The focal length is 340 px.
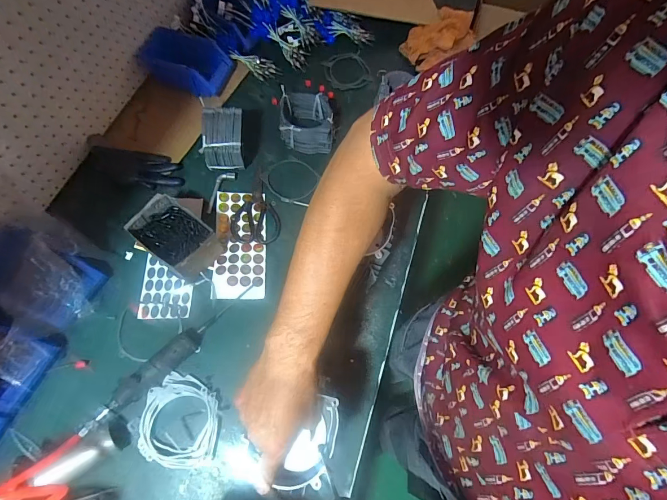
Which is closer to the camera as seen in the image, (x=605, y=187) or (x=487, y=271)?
(x=605, y=187)

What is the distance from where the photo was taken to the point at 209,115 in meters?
0.70

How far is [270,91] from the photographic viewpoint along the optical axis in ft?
2.85

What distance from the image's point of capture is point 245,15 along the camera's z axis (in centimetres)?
86.2

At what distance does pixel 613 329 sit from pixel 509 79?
0.16 metres

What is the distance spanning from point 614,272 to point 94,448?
0.70 meters

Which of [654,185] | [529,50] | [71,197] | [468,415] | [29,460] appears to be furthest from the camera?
[71,197]

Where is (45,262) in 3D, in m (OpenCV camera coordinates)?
(-0.478, 0.020, 0.563)

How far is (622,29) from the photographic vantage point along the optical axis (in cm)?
16.5

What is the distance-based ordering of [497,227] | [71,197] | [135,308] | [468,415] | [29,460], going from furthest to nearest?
[71,197], [135,308], [29,460], [468,415], [497,227]

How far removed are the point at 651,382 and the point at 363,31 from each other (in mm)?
1067

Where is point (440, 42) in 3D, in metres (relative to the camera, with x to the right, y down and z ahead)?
(0.307, -0.594, 0.970)

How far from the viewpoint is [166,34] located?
30.37 inches

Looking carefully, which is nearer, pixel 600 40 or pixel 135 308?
pixel 600 40

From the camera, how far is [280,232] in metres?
0.74

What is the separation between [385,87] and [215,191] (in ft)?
1.61

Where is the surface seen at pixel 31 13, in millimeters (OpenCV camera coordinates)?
(-484, -379, 544)

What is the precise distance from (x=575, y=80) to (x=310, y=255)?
24.3 cm

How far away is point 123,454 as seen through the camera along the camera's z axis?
56.9cm

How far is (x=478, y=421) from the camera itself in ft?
0.97

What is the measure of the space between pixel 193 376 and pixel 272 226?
1.098 feet

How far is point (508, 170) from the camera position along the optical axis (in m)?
0.23

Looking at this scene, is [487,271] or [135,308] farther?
[135,308]
